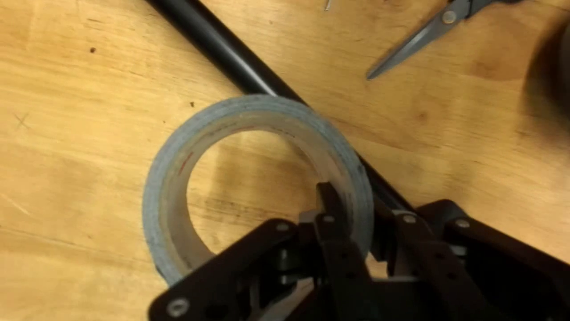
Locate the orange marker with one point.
Not in the image

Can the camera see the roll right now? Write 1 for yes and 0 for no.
1

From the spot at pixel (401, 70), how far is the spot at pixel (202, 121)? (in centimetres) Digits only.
20.5

